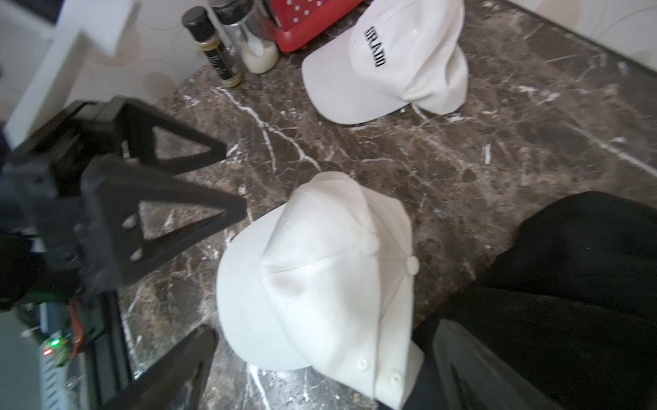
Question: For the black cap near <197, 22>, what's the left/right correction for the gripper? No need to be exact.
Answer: Best guess: 0.19 meters to the left.

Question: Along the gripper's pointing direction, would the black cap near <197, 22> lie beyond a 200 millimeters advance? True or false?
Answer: True.

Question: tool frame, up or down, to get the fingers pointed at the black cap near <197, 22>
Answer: It's up.

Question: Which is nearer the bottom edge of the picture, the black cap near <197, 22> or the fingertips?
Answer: The fingertips are nearer the bottom of the picture than the black cap near <197, 22>.

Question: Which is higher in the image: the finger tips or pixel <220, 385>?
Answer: The finger tips are higher in the image.

